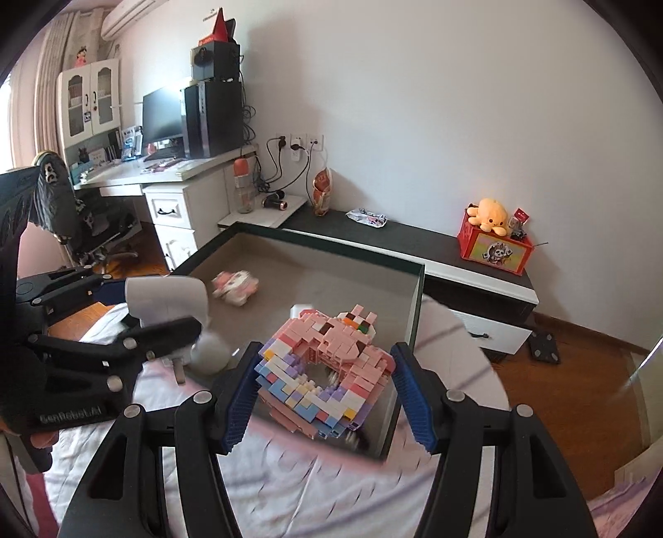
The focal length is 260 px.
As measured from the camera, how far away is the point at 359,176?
3.785 ft

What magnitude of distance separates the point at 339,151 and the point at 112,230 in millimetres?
1575

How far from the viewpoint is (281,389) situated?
0.09m

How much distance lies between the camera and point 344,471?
0.17 m

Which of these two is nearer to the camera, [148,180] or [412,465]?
[412,465]

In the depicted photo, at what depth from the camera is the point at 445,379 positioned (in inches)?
9.35

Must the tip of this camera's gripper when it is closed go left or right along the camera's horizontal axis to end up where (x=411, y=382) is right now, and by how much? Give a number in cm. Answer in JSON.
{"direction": "right", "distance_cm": 3.0}

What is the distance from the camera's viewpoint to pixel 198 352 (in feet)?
0.67

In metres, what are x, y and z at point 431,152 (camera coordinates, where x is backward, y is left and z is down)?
(-0.973, -0.470, -0.591)

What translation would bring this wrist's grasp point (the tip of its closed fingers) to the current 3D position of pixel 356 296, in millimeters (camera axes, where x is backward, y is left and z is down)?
(-204, -38, -20)

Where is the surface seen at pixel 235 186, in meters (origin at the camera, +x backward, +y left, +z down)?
(-1.067, 0.422, -0.451)

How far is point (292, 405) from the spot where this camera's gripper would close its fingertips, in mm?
48

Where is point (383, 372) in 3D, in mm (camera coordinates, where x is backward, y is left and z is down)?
(-99, -23, 36)

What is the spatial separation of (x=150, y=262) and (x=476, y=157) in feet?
6.92

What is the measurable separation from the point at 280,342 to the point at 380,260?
0.803 feet

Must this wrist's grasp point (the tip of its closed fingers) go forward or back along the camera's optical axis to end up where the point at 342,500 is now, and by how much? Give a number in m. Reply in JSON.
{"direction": "forward", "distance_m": 0.019}

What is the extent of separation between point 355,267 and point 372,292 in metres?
0.04

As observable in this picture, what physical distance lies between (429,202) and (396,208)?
0.17 meters

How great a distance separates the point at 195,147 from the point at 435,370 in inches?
48.18

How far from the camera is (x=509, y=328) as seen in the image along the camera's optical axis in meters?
0.91

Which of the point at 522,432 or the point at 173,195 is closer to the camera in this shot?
the point at 522,432

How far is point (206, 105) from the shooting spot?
0.80 m

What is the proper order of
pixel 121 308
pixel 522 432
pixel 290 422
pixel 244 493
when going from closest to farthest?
pixel 522 432 < pixel 290 422 < pixel 244 493 < pixel 121 308

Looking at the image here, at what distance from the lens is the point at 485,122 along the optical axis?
790 mm

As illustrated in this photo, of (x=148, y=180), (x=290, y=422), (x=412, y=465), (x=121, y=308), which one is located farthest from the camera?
(x=148, y=180)

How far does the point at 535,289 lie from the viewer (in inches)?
44.74

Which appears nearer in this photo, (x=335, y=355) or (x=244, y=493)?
(x=335, y=355)
